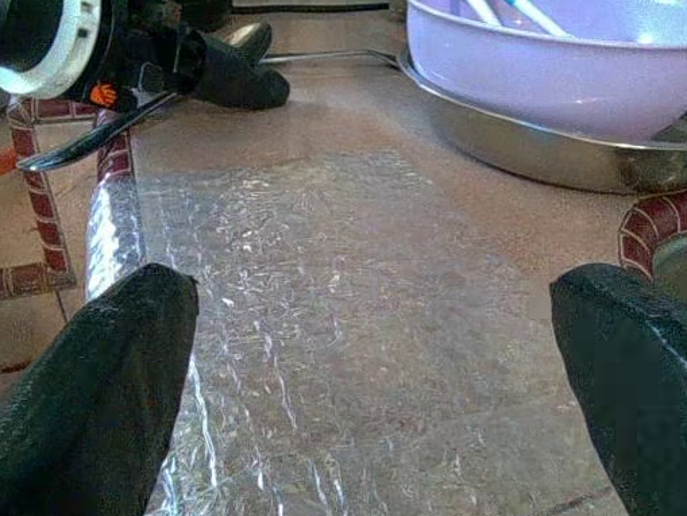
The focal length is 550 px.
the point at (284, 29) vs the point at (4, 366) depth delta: 8.1 centimeters
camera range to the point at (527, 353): 15.2 centimeters
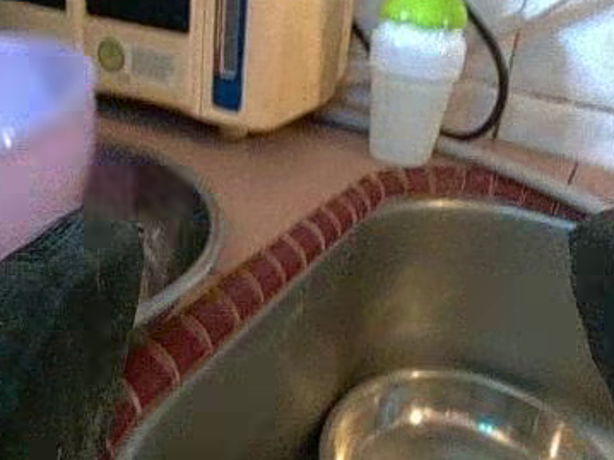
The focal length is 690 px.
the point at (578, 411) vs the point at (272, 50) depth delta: 6.1 centimeters
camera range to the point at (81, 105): 18.1 centimeters
